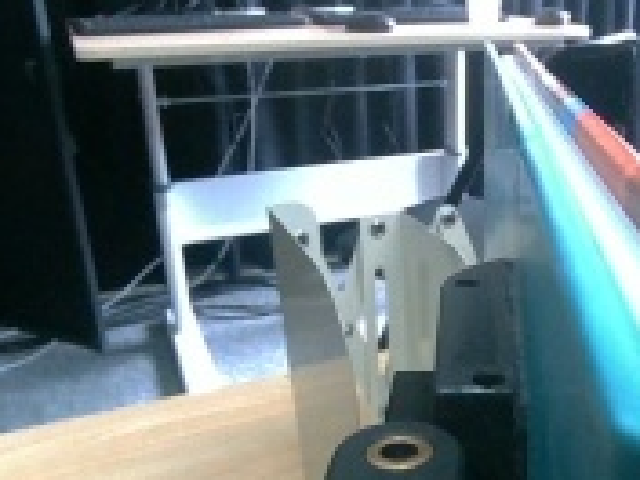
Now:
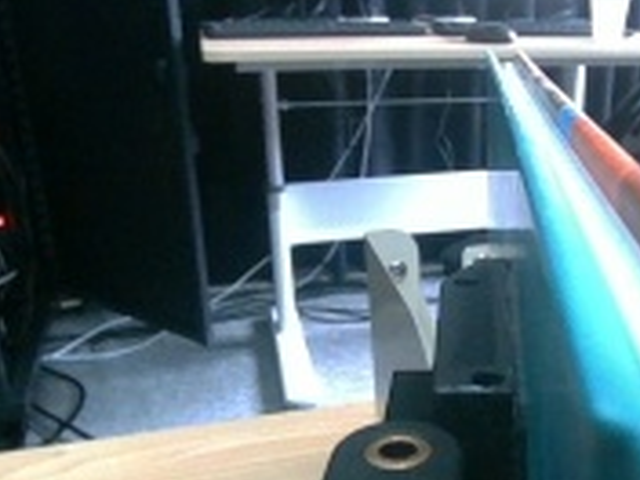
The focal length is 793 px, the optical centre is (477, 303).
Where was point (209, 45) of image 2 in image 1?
[81, 43]
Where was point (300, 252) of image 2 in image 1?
[191, 251]
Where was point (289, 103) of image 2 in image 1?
[168, 100]
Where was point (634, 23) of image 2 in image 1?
[509, 8]
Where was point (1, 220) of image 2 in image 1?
out of view
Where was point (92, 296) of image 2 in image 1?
out of view
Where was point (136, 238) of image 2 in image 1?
[15, 246]
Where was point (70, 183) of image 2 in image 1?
out of view
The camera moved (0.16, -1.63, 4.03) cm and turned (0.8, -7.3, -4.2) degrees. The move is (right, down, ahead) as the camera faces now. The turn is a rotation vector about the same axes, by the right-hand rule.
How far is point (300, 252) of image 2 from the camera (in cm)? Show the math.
Same point in image 1: (191, 251)
Lens distortion: small
Without the rotation = (191, 251) rotated by (-0.8, 7.3, 4.2) degrees = (305, 247)
Shift in x = 305 - 300 = 5 px, too small to triangulate
Depth: about 217.8 cm
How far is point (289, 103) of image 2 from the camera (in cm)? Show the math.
Same point in image 1: (168, 100)
Lens distortion: small
Without the rotation = (168, 100) rotated by (-0.8, 7.3, 4.2) degrees = (295, 102)
Shift in x = 295 - 289 = 6 px, too small to triangulate
Depth: about 198.5 cm
